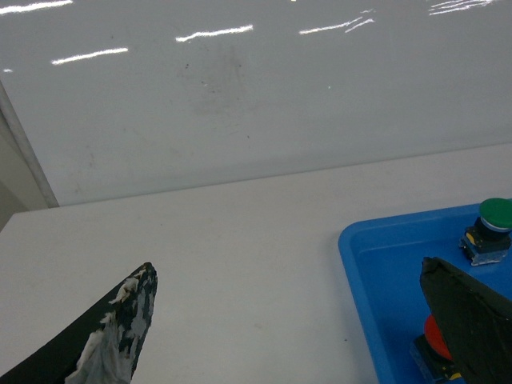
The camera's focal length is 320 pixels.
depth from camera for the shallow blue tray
15 inches
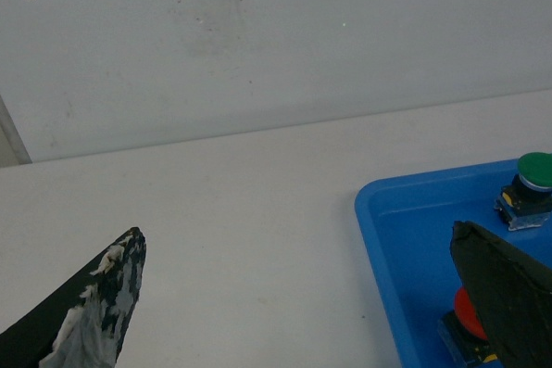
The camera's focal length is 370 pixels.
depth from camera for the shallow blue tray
15 inches
